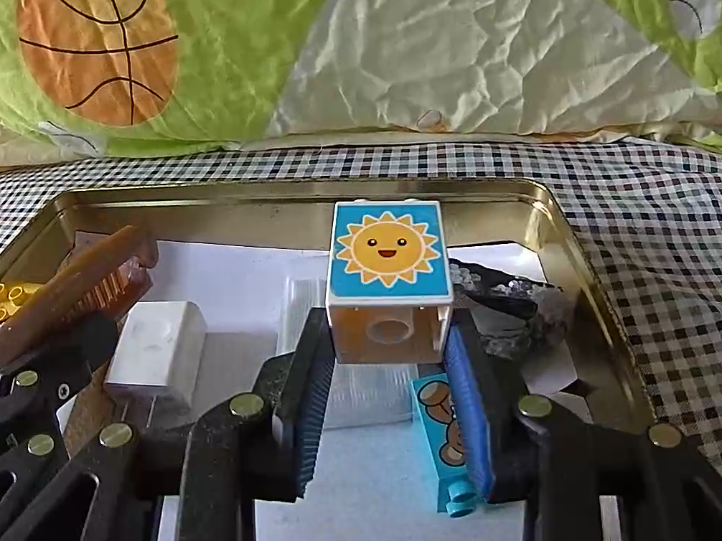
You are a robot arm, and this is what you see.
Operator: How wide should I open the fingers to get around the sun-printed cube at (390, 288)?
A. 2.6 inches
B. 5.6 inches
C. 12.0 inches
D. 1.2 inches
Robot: D.
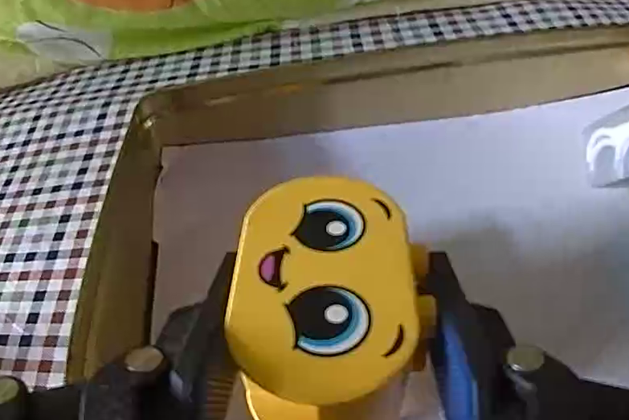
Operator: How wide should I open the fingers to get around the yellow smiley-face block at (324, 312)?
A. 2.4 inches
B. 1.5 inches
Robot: B.
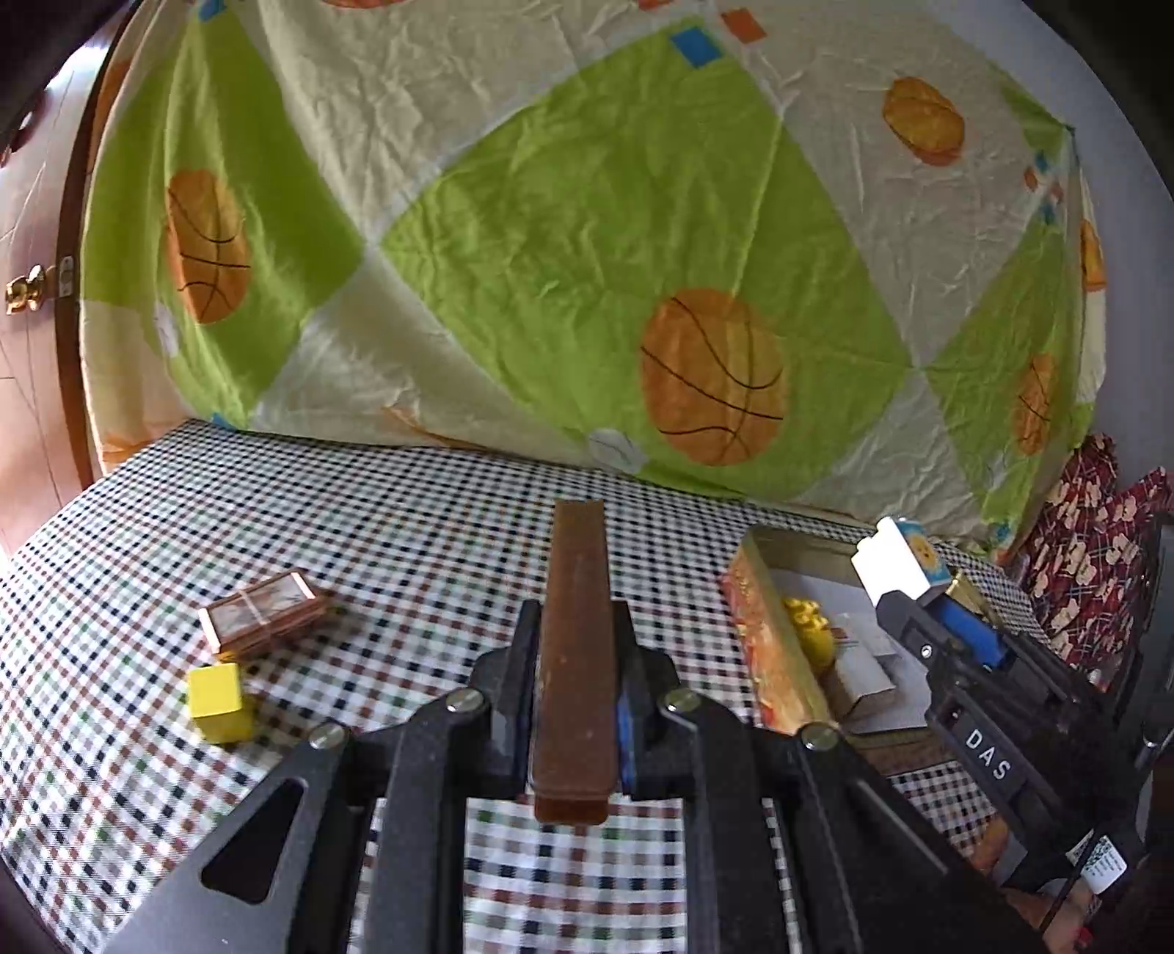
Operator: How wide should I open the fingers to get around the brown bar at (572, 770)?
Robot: 0.6 inches
